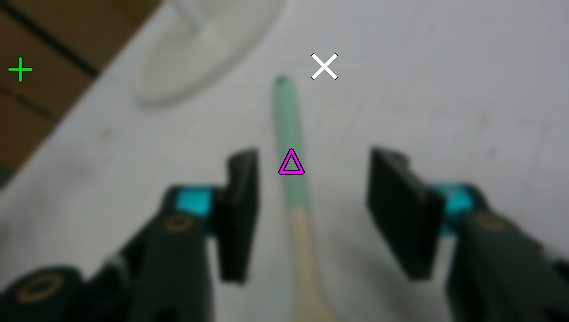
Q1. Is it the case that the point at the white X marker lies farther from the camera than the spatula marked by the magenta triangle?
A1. Yes.

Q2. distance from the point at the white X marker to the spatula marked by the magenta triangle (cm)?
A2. About 7.4 centimeters.

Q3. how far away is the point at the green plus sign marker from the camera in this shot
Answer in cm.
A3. About 141.9 centimeters.

